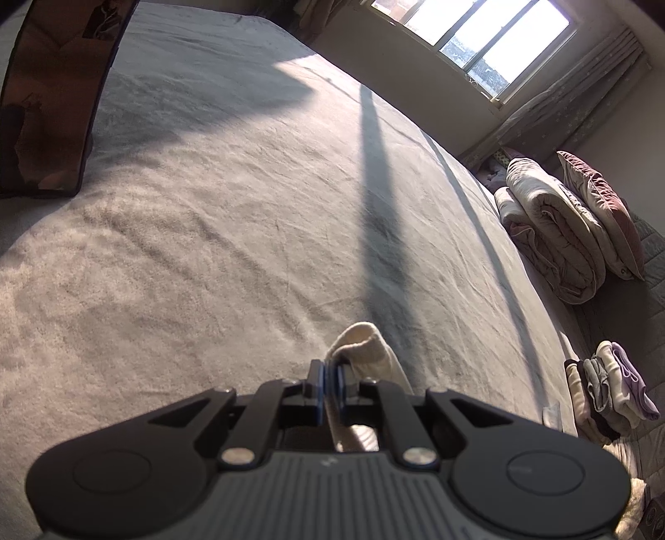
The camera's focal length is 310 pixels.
Query: Depth of the spot at pixel (538, 126) from the viewer?
Result: Approx. 169.8 cm
Query: Which is closest to the camera between the spot at pixel (339, 126) and the spot at pixel (196, 257)?
Result: The spot at pixel (196, 257)
Query: What's the camera depth reading for the spot at pixel (71, 250)?
Result: Approx. 12.6 cm
Query: Depth of the spot at pixel (500, 99) from the viewer?
Result: Approx. 184.9 cm
Query: How long would a straight line from the spot at pixel (157, 212) to the spot at pixel (196, 257) be?
Result: Approx. 4.4 cm
Query: If I drew a straight line from the spot at pixel (207, 304) to the spot at pixel (538, 126), how long would it be?
Result: Approx. 258.7 cm
Query: How far is the spot at pixel (207, 304) from me, looking through this camera?
Result: Approx. 16.3 cm
